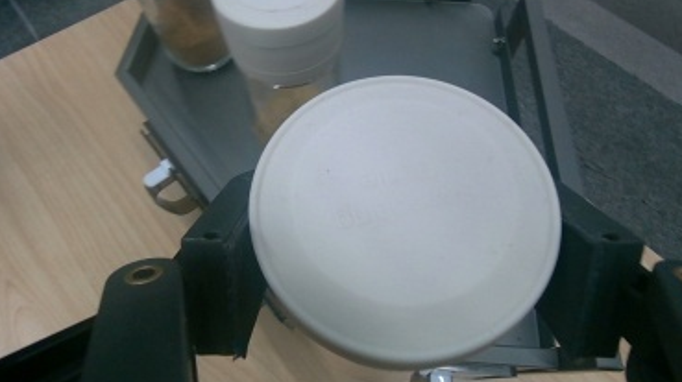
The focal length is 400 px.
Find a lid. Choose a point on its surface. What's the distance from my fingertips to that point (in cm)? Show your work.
Where the fingertips would meet: pixel (386, 192), depth ≈ 11.2 cm
Lid: pixel (405, 218), depth ≈ 8.1 cm
Forward = object depth - fingertip depth = 8.1 - 11.2 = -3.1 cm
Right of the fingertips ≈ 0.2 cm
Down from the fingertips ≈ 0.4 cm
Total distance = √(forward² + right² + down²) = √((-3.1)² + 0.2² + 0.4²) = 3.1 cm
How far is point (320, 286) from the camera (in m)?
0.075
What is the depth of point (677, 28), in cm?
155.7
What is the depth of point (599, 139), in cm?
132.3
